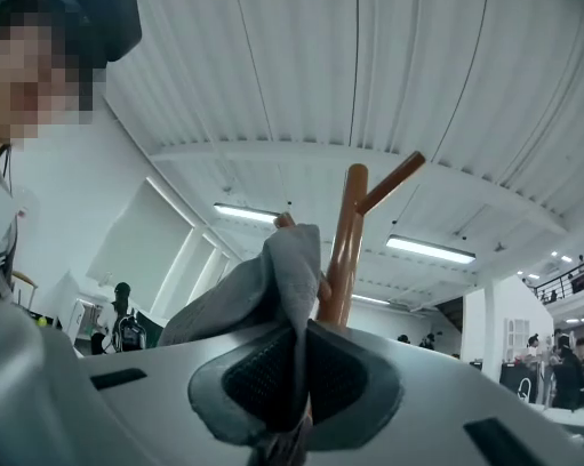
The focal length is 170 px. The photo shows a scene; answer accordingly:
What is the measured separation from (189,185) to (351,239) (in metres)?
3.365

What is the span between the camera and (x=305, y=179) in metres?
1.894

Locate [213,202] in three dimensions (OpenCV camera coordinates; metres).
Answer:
(-1.483, -0.569, 3.080)

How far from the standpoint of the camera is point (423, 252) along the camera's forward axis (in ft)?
5.589

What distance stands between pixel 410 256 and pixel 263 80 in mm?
3012

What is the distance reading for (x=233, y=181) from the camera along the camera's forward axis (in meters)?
2.242

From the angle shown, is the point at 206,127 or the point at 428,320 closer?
the point at 206,127

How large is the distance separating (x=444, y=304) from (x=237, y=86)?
5.729 meters

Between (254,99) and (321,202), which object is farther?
(321,202)

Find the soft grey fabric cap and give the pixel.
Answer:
(258, 282)

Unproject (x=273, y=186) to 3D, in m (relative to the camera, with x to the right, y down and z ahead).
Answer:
(-0.236, -0.593, 2.166)

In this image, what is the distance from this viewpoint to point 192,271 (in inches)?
150.86

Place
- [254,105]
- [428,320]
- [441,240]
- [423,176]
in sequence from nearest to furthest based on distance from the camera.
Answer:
[423,176] → [254,105] → [441,240] → [428,320]

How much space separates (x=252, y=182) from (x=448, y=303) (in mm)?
5143

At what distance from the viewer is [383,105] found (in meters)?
0.972

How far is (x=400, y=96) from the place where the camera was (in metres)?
0.867

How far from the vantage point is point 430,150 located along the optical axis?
42.74 inches

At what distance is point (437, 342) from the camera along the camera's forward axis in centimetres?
369.7
